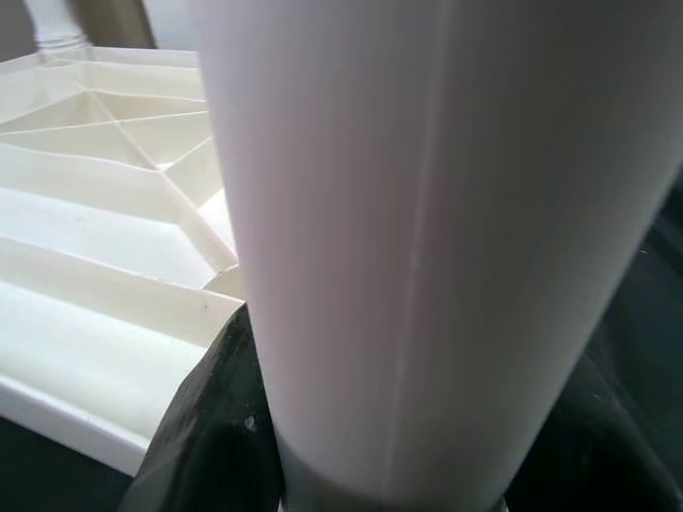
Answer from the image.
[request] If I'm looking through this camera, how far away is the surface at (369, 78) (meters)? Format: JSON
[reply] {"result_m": 0.041}
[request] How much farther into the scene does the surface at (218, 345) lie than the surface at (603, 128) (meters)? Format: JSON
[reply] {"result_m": 0.024}
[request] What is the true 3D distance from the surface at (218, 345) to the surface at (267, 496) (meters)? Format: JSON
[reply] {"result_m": 0.023}
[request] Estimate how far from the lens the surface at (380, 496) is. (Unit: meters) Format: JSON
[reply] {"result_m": 0.058}
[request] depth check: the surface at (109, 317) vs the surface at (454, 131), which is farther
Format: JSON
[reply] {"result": "surface at (109, 317)"}
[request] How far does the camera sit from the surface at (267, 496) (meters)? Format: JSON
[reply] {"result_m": 0.061}
